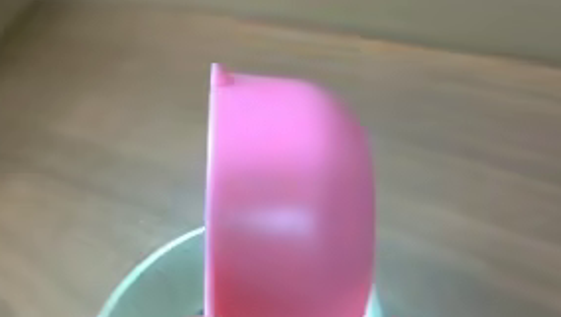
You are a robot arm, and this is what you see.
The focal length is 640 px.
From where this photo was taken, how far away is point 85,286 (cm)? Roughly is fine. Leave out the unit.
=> 53
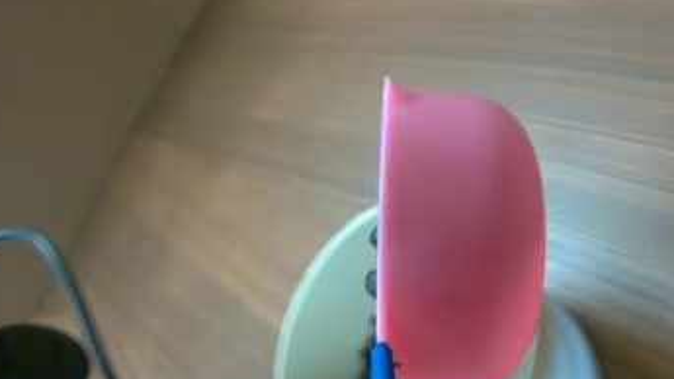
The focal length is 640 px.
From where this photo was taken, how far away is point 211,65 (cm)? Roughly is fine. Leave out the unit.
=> 89
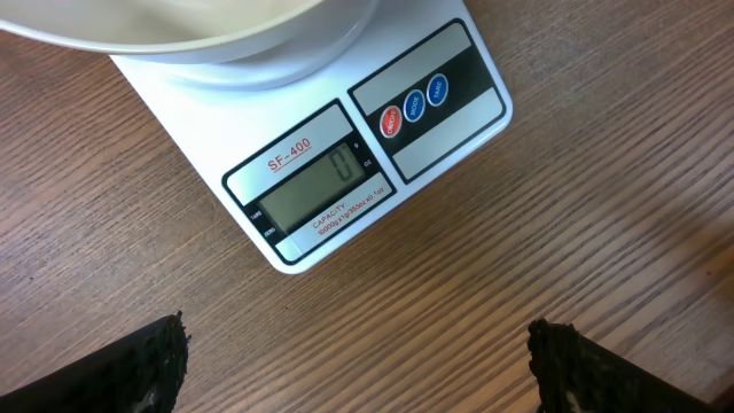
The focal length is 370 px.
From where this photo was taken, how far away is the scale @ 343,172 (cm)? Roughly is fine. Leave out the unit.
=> 18
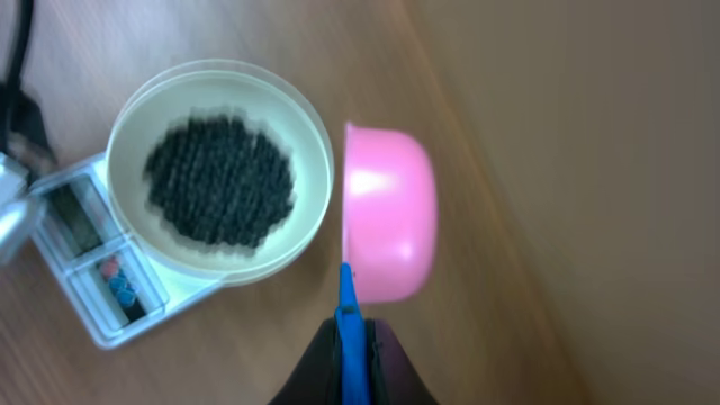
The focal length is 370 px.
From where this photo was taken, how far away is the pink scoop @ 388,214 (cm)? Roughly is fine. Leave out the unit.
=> 13
